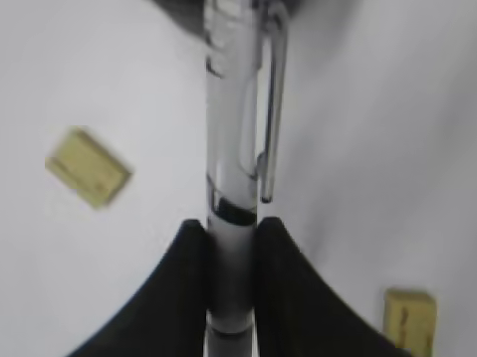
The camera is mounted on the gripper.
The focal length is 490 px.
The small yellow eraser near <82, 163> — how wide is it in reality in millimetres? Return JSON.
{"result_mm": 24}

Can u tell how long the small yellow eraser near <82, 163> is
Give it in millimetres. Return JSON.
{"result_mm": 34}

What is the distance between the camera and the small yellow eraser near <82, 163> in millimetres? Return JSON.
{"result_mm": 222}

